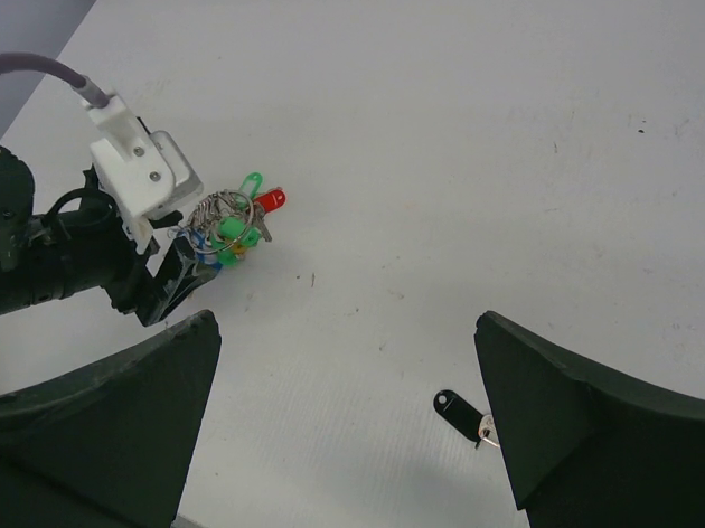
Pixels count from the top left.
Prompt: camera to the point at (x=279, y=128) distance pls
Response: 0.525 m

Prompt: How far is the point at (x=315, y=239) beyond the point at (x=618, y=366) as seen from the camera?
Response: 0.121 m

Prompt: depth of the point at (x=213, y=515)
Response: 0.361 m

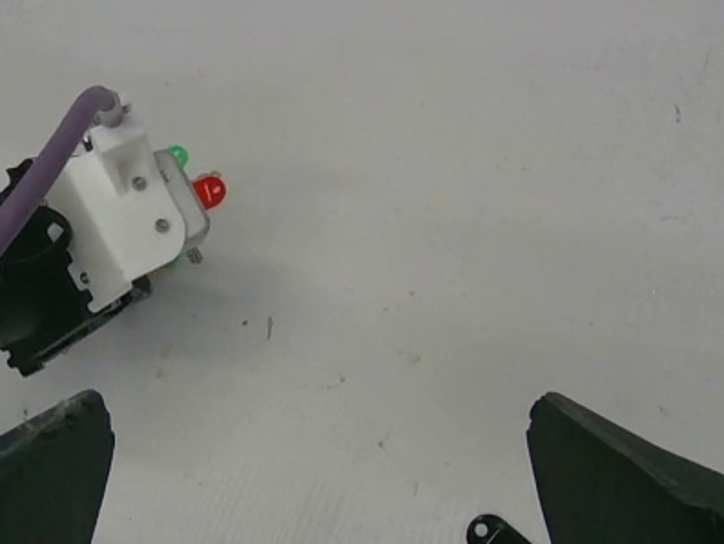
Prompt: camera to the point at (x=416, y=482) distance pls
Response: 0.357 m

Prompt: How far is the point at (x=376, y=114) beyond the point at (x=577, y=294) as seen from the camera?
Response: 0.083 m

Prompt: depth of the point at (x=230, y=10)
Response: 0.541 m

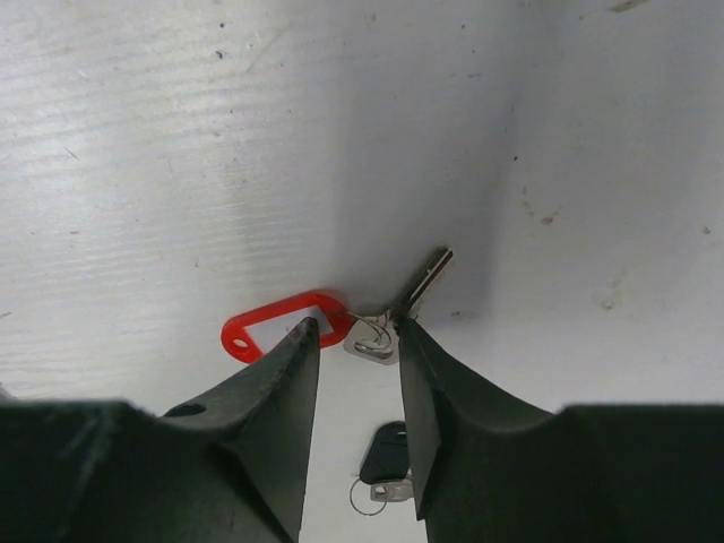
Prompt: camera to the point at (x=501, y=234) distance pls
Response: 0.131 m

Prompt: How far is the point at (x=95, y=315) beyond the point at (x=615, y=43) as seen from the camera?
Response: 0.053 m

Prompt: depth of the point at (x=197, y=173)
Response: 0.122 m

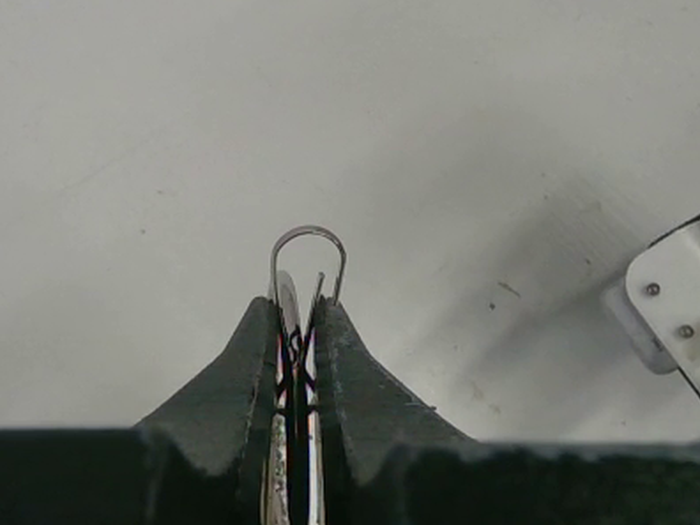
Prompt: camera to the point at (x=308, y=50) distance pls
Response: 0.465 m

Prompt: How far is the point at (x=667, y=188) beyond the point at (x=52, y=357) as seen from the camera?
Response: 0.108 m

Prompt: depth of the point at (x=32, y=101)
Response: 0.417 m

